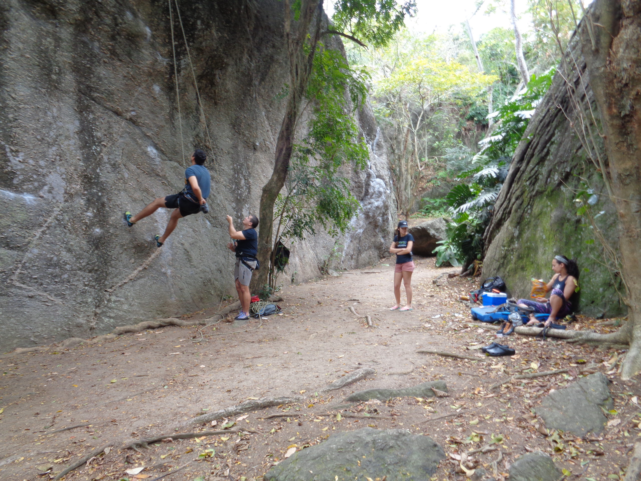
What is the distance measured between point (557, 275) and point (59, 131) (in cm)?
757

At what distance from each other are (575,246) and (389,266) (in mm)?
9107

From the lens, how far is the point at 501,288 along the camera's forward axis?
306 inches

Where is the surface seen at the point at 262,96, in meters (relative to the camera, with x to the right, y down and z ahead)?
(-1.36, -3.37, 9.45)

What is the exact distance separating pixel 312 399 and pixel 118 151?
17.0 feet

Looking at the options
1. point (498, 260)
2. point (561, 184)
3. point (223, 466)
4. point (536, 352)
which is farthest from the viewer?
point (498, 260)

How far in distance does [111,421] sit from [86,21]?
603 cm

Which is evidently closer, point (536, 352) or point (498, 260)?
point (536, 352)

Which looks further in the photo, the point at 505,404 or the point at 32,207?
the point at 32,207

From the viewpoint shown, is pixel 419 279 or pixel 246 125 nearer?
pixel 246 125

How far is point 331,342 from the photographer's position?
18.6 feet

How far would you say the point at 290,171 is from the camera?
8477 mm

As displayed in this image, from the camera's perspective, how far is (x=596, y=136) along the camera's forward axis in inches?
233

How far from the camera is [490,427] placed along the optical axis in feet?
10.4

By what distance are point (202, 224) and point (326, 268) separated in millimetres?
5345

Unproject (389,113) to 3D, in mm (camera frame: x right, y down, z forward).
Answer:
(3771, -6869, 21891)

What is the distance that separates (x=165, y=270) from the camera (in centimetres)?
700

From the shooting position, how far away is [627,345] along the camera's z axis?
4.00 m

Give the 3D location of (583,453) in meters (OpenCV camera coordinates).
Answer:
(1.82, 1.47, 2.79)

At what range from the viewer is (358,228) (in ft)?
48.5

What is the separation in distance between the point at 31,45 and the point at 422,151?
67.6 feet

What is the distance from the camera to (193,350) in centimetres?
544

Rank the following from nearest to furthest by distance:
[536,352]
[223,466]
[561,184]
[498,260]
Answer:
[223,466], [536,352], [561,184], [498,260]
